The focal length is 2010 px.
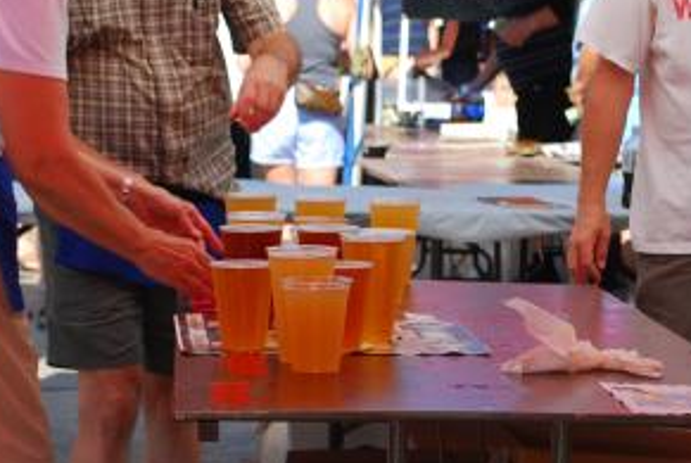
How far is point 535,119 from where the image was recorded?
10.6 meters

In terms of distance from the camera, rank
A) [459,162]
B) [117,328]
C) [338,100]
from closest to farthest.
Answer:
1. [117,328]
2. [459,162]
3. [338,100]

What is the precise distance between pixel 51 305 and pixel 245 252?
3.58 feet

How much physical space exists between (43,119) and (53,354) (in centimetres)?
113

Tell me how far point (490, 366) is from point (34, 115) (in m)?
0.83

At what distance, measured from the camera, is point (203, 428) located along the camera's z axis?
3.51 metres

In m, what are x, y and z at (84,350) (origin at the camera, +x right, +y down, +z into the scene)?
(-0.56, 0.25, 4.29)

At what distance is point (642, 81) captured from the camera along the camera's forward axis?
4556 millimetres

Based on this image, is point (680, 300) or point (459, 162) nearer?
point (680, 300)

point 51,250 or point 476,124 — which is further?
point 476,124

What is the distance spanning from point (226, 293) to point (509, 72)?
24.7 ft

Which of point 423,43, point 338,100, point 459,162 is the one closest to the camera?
point 459,162

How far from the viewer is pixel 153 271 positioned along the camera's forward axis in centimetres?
337

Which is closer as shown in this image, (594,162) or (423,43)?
(594,162)

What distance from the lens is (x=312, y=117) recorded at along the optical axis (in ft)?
34.0

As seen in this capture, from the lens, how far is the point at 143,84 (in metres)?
4.33

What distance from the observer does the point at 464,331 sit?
351 centimetres

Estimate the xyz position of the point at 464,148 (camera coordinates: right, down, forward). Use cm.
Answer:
(57, -40, 972)

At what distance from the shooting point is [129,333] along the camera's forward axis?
433 centimetres

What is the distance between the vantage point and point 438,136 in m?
11.3

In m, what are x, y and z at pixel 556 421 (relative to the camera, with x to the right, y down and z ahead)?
(0.29, 0.26, 2.75)

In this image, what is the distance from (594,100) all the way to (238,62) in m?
7.17

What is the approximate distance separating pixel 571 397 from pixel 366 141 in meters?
7.99
